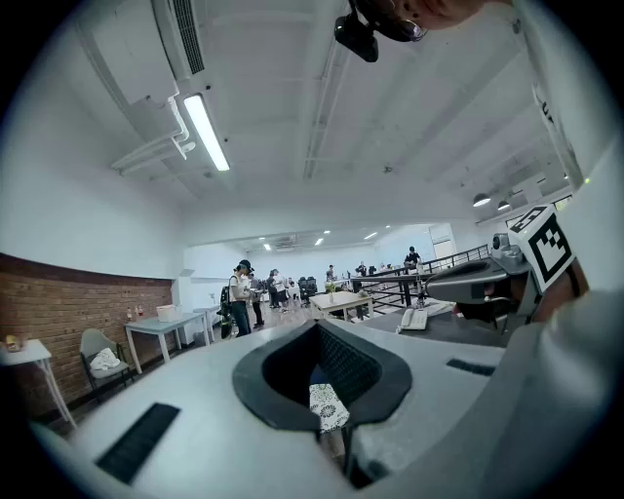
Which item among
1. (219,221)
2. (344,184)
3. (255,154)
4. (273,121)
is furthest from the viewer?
(344,184)

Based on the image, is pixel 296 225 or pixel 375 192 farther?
pixel 375 192

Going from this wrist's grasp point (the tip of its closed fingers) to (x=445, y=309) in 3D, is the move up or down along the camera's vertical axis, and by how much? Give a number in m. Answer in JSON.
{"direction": "down", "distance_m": 0.460}

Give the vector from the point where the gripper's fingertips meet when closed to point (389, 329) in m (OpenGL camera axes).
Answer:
(0.523, -0.526, -0.777)

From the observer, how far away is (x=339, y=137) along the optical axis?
7.981 ft

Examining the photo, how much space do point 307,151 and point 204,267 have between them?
3.964 m

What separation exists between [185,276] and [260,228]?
2017 mm

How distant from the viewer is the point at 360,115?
1955 mm

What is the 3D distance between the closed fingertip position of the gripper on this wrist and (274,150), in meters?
3.017

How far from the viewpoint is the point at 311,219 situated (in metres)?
3.153

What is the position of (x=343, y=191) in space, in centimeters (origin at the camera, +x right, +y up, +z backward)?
(72.5, 136.1, -339.4)

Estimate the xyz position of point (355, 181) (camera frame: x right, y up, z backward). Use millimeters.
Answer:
(1059, 1680, -3487)

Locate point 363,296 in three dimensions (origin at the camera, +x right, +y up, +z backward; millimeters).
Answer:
(790, -790, -2221)

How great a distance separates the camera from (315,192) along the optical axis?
128.57 inches

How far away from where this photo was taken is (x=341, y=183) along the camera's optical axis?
3416mm

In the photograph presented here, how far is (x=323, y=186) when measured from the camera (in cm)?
332.2

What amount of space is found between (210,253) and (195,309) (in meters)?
1.804

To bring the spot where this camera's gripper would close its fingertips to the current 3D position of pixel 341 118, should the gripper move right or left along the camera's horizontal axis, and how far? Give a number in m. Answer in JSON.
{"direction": "right", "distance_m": 0.468}

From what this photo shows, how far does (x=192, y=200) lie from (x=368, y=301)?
412.7cm

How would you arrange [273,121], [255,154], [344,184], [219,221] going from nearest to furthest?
[273,121] < [255,154] < [219,221] < [344,184]

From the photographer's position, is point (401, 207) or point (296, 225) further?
point (401, 207)

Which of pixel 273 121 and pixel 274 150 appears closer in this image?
pixel 273 121

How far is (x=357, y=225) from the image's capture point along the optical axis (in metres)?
3.362

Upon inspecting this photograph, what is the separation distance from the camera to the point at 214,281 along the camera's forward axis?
412.1 centimetres

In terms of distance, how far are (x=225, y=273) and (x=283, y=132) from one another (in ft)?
15.588

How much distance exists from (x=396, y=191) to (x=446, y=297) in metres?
4.460

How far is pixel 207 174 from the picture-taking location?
6.091 feet
